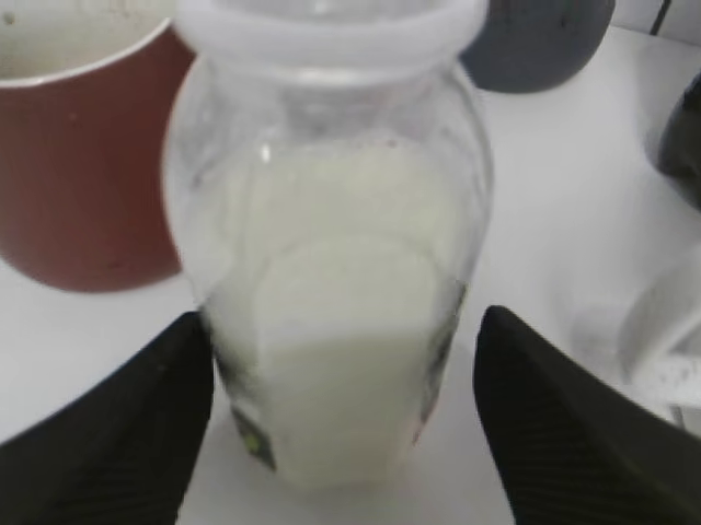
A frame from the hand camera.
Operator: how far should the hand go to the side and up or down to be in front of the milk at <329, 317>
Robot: left by 0.3 cm, then up by 2.7 cm
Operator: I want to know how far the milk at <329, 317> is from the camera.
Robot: 8.5 cm
